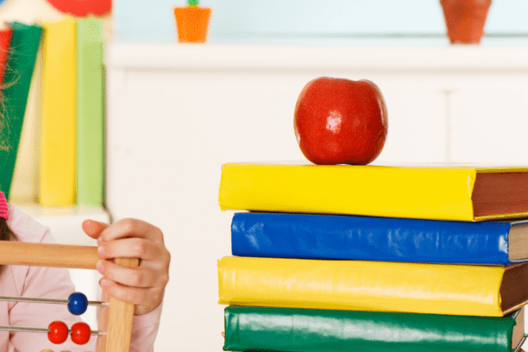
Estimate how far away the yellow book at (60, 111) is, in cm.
222.6
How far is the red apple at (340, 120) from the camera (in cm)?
148.2
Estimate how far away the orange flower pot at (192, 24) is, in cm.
205.3
